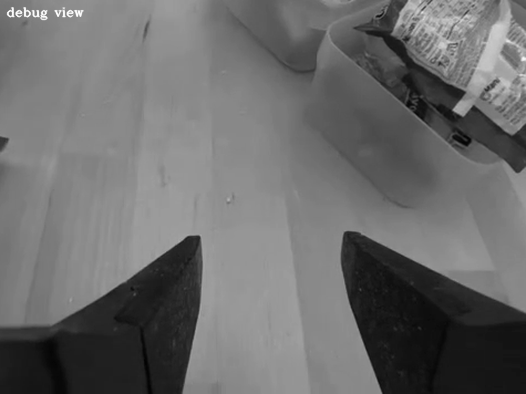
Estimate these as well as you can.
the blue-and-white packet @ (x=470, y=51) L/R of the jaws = right
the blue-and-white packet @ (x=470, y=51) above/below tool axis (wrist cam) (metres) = up: 0.061
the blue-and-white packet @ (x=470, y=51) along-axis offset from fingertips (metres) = 0.111
